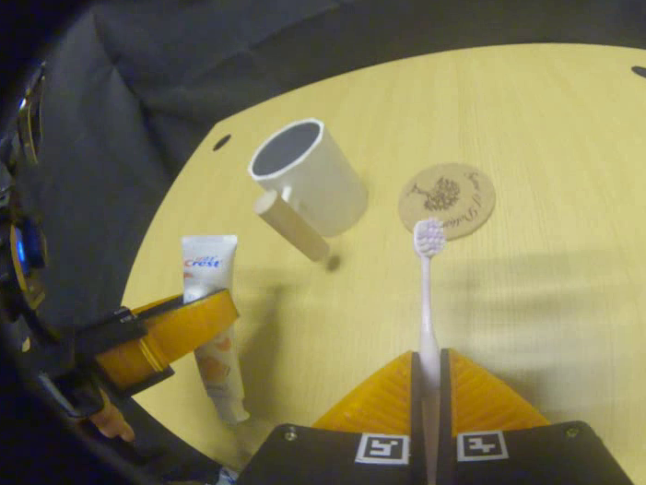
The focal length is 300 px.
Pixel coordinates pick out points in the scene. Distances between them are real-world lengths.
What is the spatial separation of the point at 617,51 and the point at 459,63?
333 mm

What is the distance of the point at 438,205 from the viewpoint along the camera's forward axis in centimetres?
25.1

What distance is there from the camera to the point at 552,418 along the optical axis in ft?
0.382

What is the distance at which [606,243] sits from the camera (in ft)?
0.485

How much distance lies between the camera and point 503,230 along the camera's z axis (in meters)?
0.206

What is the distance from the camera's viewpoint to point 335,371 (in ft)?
0.732

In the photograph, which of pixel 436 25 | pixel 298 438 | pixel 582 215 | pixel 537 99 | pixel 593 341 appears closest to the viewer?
pixel 298 438

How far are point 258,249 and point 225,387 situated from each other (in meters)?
0.189

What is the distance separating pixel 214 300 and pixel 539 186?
284 millimetres

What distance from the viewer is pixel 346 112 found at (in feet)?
1.460

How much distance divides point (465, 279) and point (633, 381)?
0.160 m

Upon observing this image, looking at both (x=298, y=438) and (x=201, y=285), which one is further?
(x=201, y=285)

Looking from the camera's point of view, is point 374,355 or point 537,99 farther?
point 537,99

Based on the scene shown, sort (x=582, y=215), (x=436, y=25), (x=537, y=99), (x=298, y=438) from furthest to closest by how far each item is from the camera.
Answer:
(x=436, y=25) → (x=537, y=99) → (x=582, y=215) → (x=298, y=438)

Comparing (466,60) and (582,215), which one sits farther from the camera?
(466,60)

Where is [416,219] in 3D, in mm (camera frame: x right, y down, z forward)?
(83, -23, 254)

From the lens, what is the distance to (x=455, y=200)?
0.800 feet

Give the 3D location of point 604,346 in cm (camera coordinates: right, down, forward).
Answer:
(17.6, 8.4, 11.8)

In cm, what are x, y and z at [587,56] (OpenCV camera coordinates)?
(40.4, -37.9, 25.4)

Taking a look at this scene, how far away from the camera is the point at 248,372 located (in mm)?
270

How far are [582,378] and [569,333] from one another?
40mm

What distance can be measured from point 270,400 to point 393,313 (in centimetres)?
15.3

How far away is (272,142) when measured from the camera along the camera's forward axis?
27.1cm
